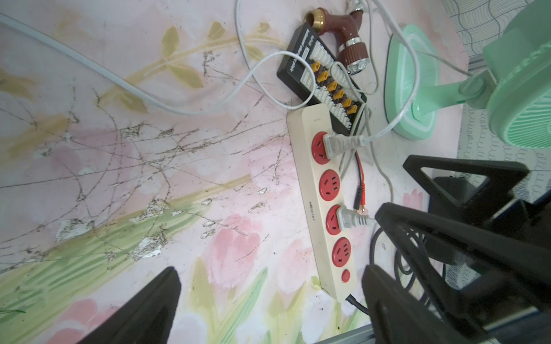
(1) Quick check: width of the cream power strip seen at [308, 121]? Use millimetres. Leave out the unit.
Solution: 52
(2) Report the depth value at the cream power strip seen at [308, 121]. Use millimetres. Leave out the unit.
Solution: 221
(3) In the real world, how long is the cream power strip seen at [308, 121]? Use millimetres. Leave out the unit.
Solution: 247
